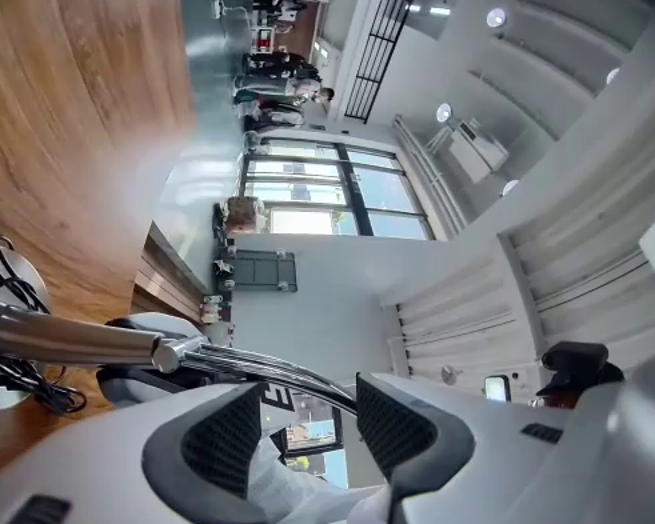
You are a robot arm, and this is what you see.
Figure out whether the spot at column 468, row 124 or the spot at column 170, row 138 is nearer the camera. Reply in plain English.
The spot at column 170, row 138, by the look of it.
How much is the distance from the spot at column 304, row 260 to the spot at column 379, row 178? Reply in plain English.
Straight line: 346 centimeters.
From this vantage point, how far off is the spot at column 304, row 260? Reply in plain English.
The spot at column 304, row 260 sits about 312 centimeters away.
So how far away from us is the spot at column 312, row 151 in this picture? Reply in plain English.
That's 498 centimeters.
